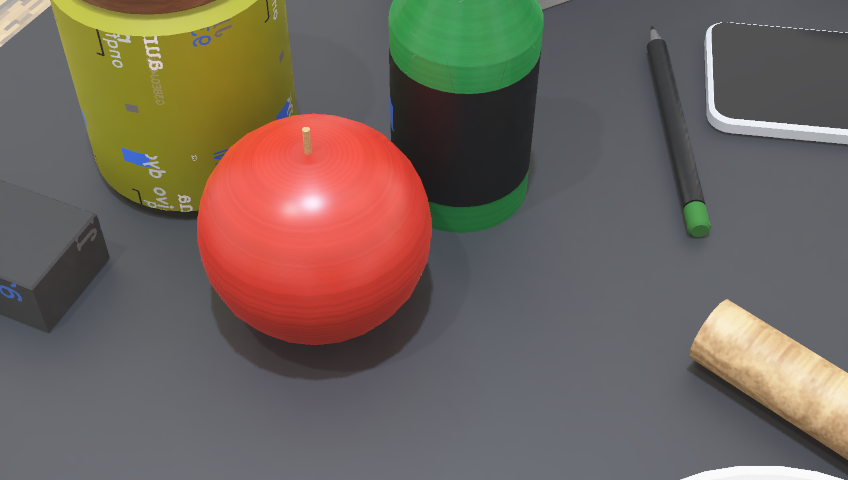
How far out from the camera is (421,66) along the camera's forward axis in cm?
40.9

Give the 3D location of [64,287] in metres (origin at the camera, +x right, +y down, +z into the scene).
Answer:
(-0.132, 0.017, 0.432)

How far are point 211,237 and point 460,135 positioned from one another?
0.10 meters

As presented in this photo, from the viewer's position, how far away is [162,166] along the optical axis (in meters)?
0.45

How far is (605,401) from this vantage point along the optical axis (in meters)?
0.41

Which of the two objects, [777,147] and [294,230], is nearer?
[294,230]

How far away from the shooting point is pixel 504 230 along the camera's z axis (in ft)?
1.53

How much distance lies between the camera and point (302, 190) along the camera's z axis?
380 mm

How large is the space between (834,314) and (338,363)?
0.18 meters

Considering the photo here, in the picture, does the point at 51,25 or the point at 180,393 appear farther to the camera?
the point at 51,25

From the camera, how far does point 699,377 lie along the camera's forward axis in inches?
16.59

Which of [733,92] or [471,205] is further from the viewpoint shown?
[733,92]

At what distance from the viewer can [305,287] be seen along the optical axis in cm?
38.0

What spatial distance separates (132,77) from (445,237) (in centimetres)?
13.4

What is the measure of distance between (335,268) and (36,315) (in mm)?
122

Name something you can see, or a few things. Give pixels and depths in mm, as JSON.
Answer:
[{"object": "pen", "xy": [678, 137], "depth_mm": 490}]

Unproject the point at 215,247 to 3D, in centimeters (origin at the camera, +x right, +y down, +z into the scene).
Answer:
(-6.9, 0.2, 39.0)

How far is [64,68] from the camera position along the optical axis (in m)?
0.53
